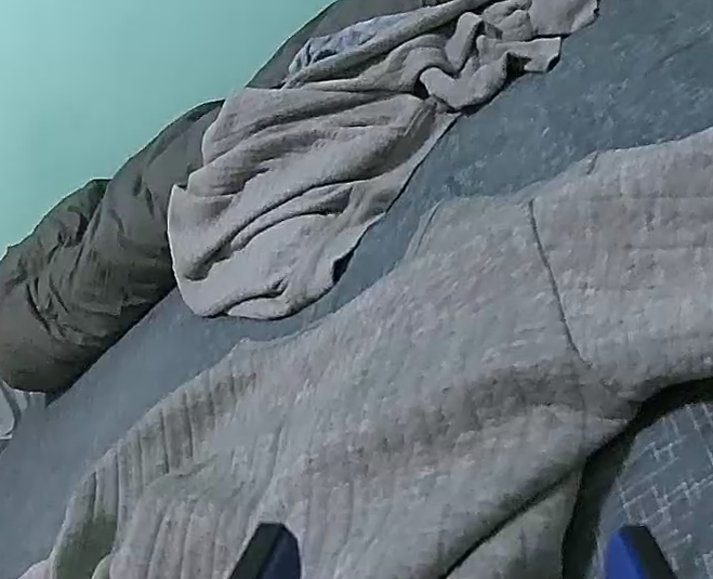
What's the spatial distance between point [496, 146] and point [375, 435] in inches? Round it.

Between point [496, 146] and point [375, 435], the distance is 13in.

Report the depth value at point [496, 146]. In inches, please. Round it.

Seen from the camera, point [496, 146] lies at a depth of 21in.

What's the z-distance of point [659, 303] from the camera in inches? Round it.

From the lens, point [659, 303] is about 9in away.

I need the actual distance from point [527, 172] to point [570, 339], not the on-screen one. In inches, please. Round it.

The distance of point [527, 172] from point [570, 339] is about 9in.

